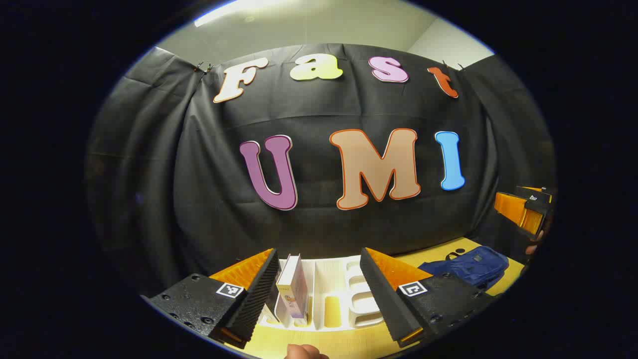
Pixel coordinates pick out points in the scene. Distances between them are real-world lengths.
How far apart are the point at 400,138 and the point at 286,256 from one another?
704 millimetres

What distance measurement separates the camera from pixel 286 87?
54.3 centimetres

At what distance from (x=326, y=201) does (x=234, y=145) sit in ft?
1.484

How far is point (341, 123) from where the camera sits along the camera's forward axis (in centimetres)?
51.9

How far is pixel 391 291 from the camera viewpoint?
0.064m

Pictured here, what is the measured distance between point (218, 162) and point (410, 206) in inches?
31.70

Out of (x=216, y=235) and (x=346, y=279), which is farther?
(x=216, y=235)

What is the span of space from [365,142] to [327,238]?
42.9cm

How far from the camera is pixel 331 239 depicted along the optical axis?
58.9 centimetres

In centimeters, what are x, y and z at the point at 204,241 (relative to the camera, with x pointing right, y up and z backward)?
(-50.1, -29.4, -52.3)

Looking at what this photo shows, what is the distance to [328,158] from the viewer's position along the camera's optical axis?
0.537 meters

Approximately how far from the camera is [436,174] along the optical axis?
51.3 cm

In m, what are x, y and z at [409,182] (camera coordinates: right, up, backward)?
(0.338, -0.001, -0.523)

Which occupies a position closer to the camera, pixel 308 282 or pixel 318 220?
pixel 308 282

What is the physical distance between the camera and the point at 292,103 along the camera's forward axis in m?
0.540

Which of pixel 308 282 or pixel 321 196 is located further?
pixel 321 196

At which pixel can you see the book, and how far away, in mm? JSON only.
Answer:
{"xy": [292, 293], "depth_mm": 226}

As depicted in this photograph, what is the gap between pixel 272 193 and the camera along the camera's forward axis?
22.67 inches
